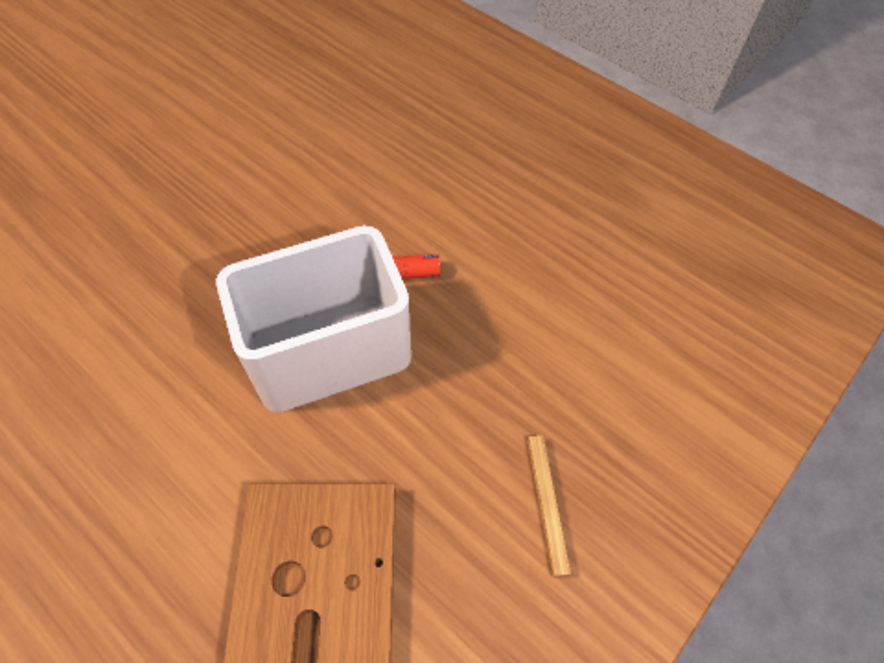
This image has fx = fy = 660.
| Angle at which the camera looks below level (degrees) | 60 |
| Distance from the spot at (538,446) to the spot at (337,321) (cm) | 18.2 |
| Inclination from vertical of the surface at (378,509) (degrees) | 90 |
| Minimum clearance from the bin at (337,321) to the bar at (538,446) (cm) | 10.5 |
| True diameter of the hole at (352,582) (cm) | 0.9 |
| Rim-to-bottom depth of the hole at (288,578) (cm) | 0.9 |
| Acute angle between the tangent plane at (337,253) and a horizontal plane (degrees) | 90 |
